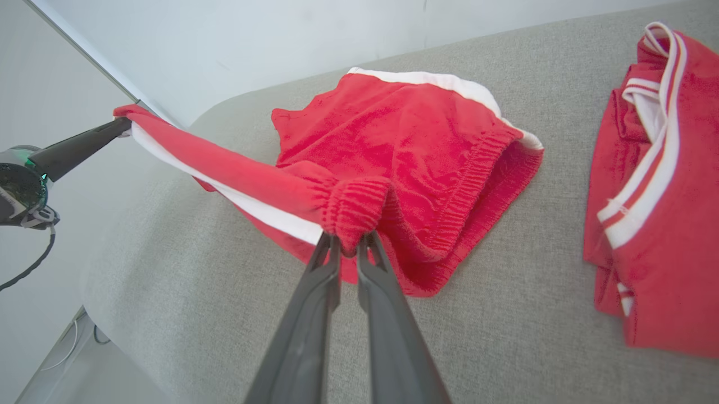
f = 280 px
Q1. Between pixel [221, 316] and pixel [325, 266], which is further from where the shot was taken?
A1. pixel [221, 316]

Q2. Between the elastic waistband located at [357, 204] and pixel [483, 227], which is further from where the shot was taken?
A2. pixel [483, 227]

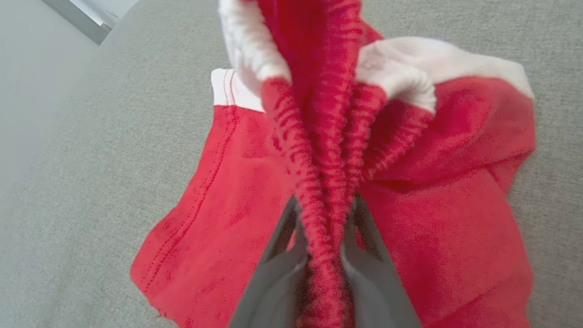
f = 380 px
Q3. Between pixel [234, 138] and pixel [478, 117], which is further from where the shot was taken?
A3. pixel [234, 138]

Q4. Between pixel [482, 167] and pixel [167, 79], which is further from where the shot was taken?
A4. pixel [167, 79]

